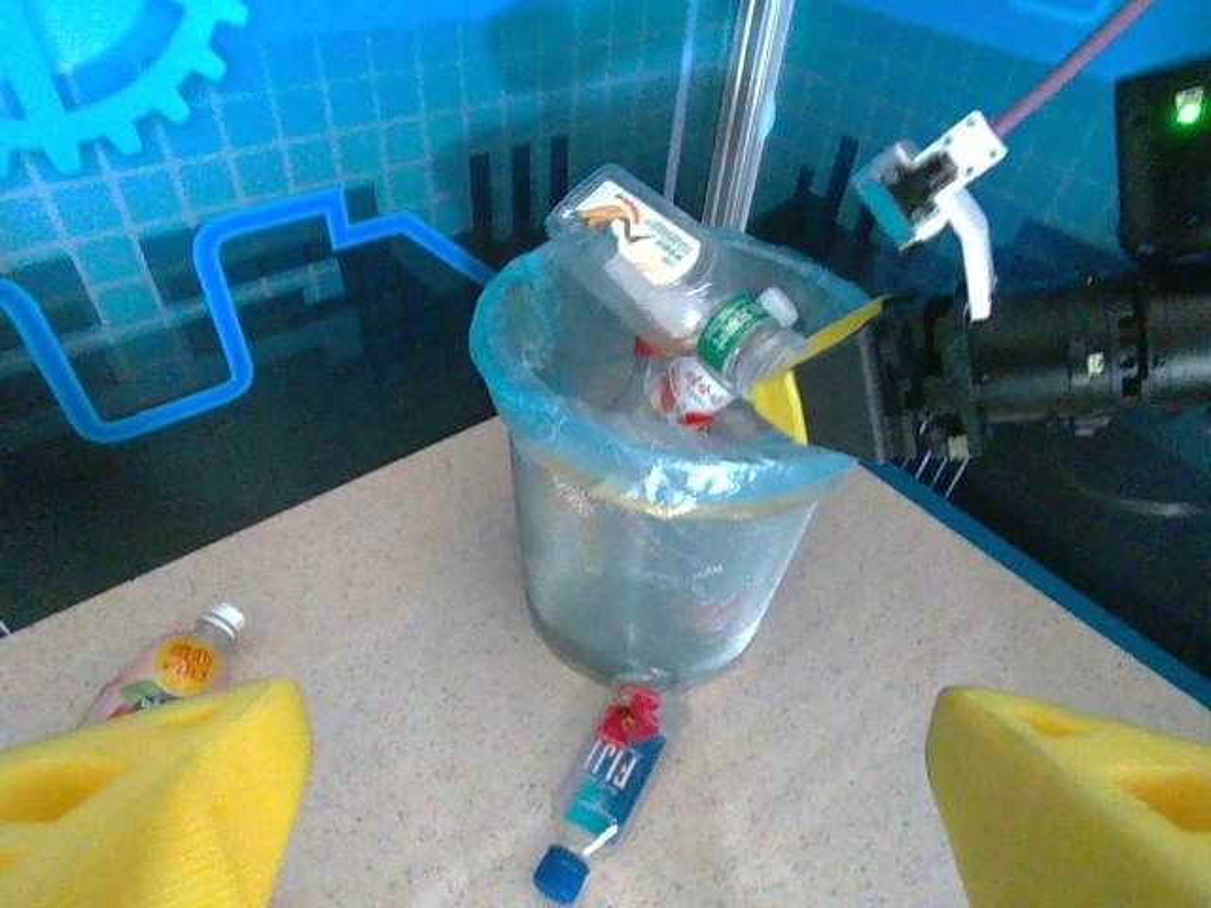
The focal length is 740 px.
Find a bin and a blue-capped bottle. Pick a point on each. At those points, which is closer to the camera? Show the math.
Bin: pixel (657, 530), depth ≈ 44.3 cm
Blue-capped bottle: pixel (640, 719), depth ≈ 52.2 cm
Compare the depths: 44.3 < 52.2
Closer: bin
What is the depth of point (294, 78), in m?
0.50
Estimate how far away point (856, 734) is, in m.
0.58
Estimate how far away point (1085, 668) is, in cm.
64.4
